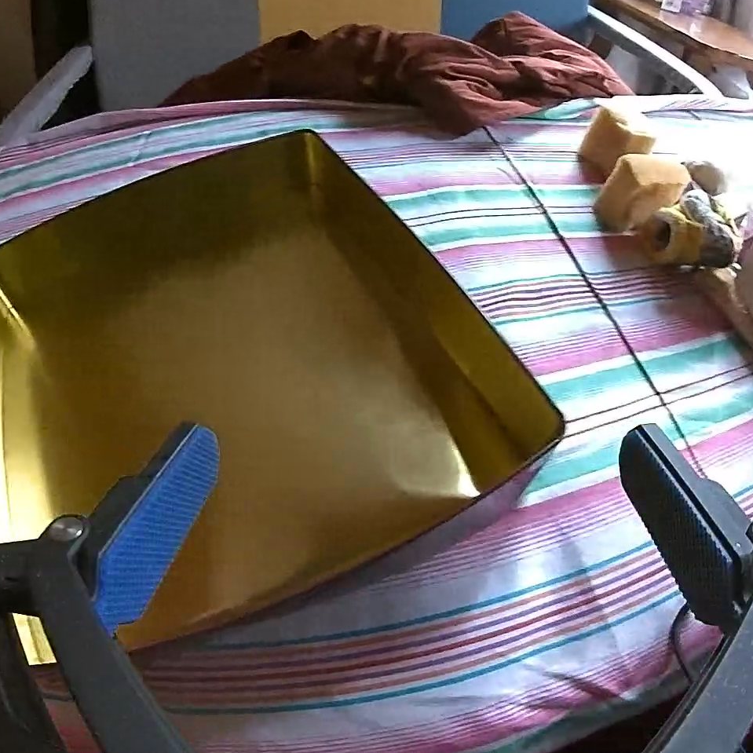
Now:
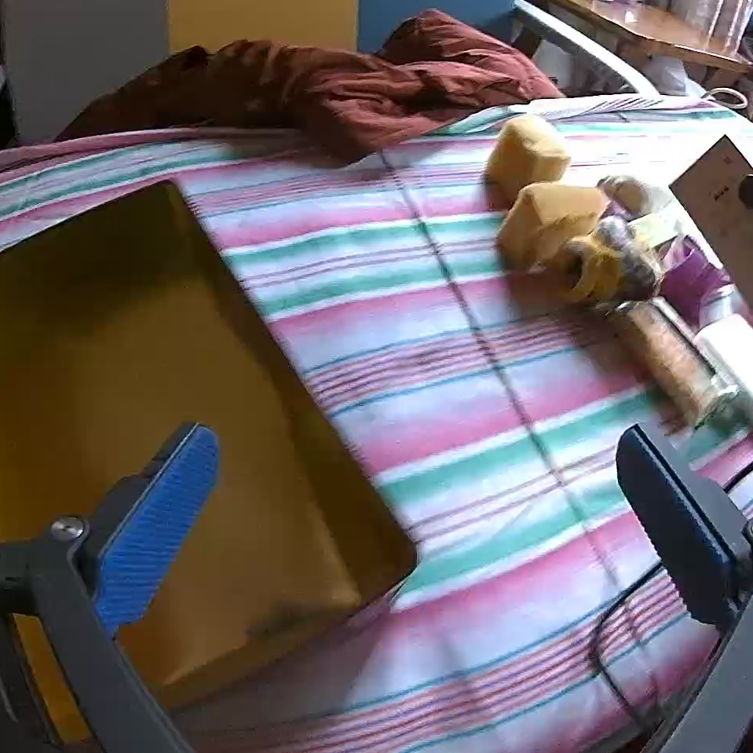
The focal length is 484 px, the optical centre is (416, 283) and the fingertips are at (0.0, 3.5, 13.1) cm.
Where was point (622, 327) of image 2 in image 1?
[706, 284]
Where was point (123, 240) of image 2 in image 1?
[254, 183]
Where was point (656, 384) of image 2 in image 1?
[736, 332]
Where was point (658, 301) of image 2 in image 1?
[735, 267]
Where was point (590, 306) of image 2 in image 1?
[677, 267]
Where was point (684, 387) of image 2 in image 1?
out of view
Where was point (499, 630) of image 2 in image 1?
[620, 528]
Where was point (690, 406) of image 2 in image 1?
out of view
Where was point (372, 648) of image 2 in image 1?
[501, 543]
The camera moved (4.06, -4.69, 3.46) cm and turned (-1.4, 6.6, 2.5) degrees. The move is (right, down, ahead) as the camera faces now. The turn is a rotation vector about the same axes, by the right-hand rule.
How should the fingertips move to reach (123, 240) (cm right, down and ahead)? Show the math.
Match in image 1: (254, 183)
Lens distortion: significant, but it mostly cancels in the depth
Corrected for the turn = (254, 183) rotated by (1.4, -6.6, -2.5) degrees = (183, 174)
Parallax in y = 174 − 240 = -66 px
Pixels from centre = 174 − 283 = -109 px
Depth = (focal length × move down − pixels from centre × move ahead) ÷ parallax = (484 × (-4.69) − (-109) × 3.46) ÷ (-66) = (-2269.96 − (-377.14)) ÷ (-66) = -1892.82 ÷ (-66) = 28.7 cm
Right of the camera ≈ -20.2 cm
Down from the camera ≈ -3.0 cm
Offset = (right, down, depth) − fingertips = (-20.2, -3.0, 28.7) − (0.0, 3.5, 13.1) = (-20.2, -6.5, 15.6) cm
If I closed now, would that point be between the fingertips? no
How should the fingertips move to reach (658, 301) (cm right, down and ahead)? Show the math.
Match in image 1: (735, 267)
Lens distortion: too large to triangulate
Depth ≈ 30.6 cm
Right of the camera ≈ 16.8 cm
Down from the camera ≈ 1.3 cm
Offset = (right, down, depth) − fingertips = (16.8, 1.3, 30.6) − (0.0, 3.5, 13.1) = (16.8, -2.2, 17.5) cm
If I closed now, would that point be between the fingertips? no
